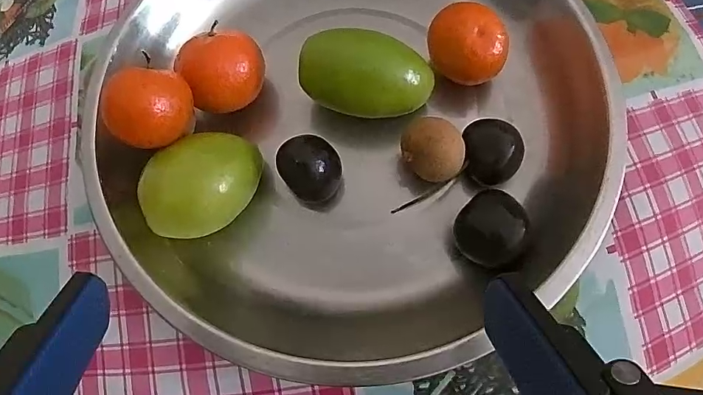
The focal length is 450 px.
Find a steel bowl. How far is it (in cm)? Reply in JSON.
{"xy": [354, 292], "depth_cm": 17.1}
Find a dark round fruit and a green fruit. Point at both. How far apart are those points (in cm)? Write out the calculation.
Dark round fruit: at (309, 169), depth ≈ 17.3 cm
Green fruit: at (358, 72), depth ≈ 17.7 cm
Offset across the image ≈ 4.3 cm
Depth offset = 17.7 − 17.3 = 0.4 cm
Distance = √(offset across the image² + depth offset²) = √(4.3² + 0.4²) = 4.3 cm
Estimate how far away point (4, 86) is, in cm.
25.1
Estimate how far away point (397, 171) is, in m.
0.189
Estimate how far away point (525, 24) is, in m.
0.197
